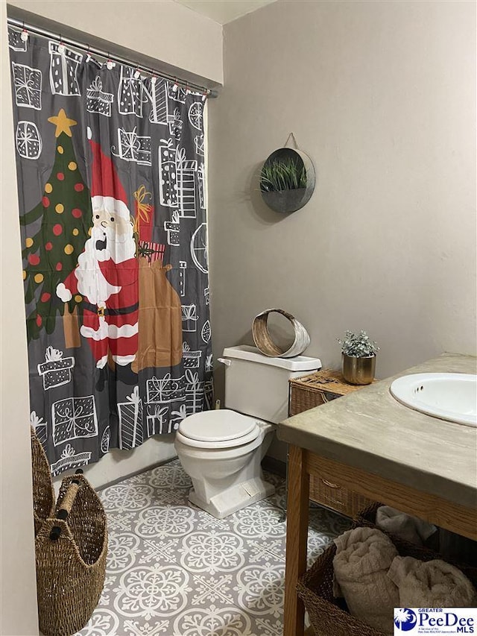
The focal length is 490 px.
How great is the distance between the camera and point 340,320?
7.93 feet

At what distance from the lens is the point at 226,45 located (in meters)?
2.80

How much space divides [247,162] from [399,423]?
1.93 meters

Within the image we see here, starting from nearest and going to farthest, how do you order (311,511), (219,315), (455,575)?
1. (455,575)
2. (311,511)
3. (219,315)

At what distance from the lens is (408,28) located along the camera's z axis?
2.05 m

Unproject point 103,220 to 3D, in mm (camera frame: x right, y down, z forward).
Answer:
(-651, -472, 2383)

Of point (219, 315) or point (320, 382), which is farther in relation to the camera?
point (219, 315)

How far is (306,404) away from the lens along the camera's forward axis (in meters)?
2.19

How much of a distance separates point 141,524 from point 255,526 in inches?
20.5

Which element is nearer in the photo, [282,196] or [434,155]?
[434,155]

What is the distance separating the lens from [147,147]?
8.29ft

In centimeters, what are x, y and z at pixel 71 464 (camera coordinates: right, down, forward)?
(-80, 70, 235)

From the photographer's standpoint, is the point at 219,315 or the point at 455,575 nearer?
the point at 455,575

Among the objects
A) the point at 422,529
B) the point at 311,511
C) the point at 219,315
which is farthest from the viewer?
the point at 219,315

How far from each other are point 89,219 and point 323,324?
49.1 inches

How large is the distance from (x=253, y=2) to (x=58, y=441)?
2.39 metres

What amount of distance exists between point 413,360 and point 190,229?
140cm

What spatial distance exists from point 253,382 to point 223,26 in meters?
2.01

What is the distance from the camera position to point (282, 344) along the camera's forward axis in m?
2.65

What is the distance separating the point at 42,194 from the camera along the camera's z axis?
2.13 meters

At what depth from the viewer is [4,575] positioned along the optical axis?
4.51 ft

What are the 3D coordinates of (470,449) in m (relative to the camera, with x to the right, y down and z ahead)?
(0.51, 0.29, 1.09)

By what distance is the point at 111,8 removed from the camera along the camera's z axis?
2.29 meters
